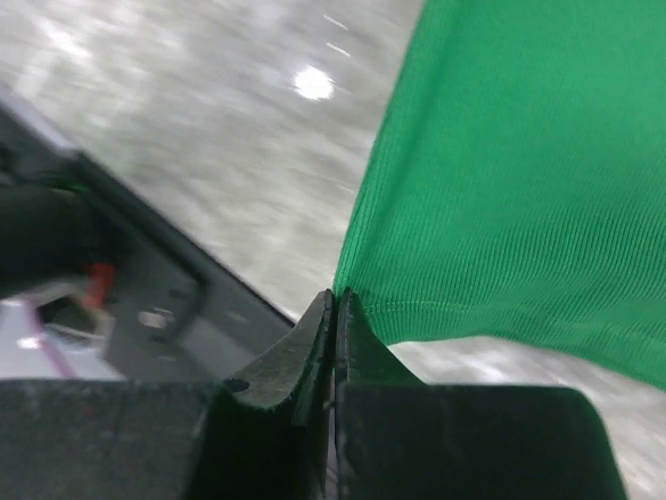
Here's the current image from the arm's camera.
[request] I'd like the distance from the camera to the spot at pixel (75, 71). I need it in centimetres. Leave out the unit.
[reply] 25.7
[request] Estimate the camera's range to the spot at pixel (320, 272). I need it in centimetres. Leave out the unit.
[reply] 23.1
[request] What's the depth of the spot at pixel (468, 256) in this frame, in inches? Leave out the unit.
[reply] 6.6
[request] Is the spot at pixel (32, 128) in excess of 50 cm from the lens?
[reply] no
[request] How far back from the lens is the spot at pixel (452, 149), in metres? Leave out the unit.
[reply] 0.168
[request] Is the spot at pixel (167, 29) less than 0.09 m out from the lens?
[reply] no
